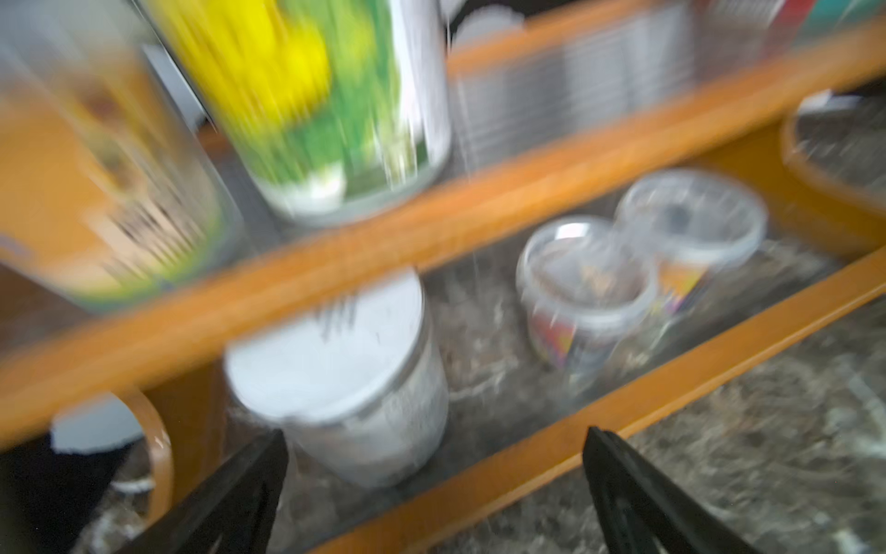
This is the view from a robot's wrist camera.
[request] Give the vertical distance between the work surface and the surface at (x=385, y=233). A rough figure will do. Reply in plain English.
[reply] It's 159 millimetres up.
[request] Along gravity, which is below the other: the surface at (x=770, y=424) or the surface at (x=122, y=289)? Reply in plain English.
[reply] The surface at (x=770, y=424) is lower.
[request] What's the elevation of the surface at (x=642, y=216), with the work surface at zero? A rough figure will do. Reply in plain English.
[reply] It's 79 millimetres up.
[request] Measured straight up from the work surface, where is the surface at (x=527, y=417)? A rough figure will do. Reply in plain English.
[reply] It's 0 millimetres up.
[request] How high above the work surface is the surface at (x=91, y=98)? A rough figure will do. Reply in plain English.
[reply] It's 201 millimetres up.
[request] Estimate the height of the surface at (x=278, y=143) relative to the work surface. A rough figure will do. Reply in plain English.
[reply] It's 181 millimetres up.
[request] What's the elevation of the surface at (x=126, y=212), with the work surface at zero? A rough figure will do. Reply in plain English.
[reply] It's 179 millimetres up.
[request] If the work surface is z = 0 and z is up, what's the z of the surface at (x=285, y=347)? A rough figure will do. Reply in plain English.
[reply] It's 121 millimetres up.
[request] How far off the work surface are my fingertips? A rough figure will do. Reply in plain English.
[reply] The tips are 111 millimetres up.
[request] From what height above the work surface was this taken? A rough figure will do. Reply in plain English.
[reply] It's 214 millimetres up.
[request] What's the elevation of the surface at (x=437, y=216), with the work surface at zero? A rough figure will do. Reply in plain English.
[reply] Its height is 159 millimetres.
